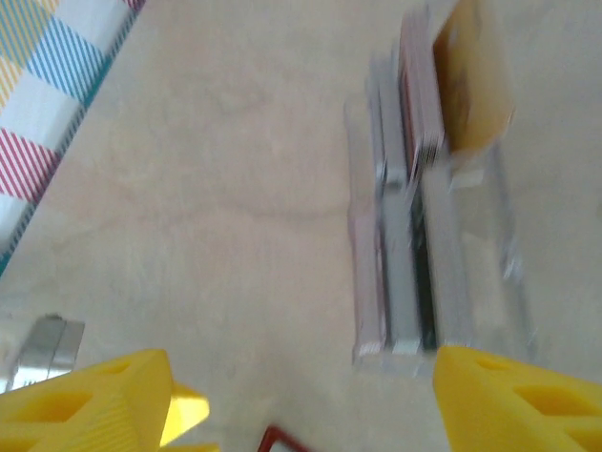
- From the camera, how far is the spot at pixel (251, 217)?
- about 35.0 cm
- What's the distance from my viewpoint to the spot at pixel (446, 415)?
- about 8.8 cm
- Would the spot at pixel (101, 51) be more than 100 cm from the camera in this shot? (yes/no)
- no
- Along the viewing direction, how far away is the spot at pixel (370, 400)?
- about 25.8 cm
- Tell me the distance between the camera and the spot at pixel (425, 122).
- about 19.5 cm
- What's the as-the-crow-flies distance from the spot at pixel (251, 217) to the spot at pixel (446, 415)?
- about 27.9 cm
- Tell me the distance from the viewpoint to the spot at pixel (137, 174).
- about 44.9 cm
